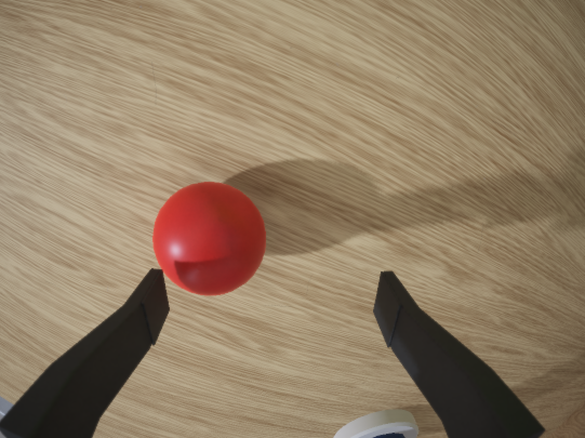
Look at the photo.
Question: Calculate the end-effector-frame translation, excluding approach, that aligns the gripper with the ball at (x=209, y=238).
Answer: left 2.5 centimeters, up 2.3 centimeters

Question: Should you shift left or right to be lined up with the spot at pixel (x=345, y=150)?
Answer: right

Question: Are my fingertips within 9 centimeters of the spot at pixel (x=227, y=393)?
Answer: no

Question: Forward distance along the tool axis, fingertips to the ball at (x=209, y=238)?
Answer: approximately 0.7 centimeters

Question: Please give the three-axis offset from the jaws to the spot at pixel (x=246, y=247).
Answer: left 1.1 centimeters, up 1.6 centimeters, forward 1.3 centimeters

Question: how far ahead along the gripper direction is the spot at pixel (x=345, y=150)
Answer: approximately 6.4 centimeters

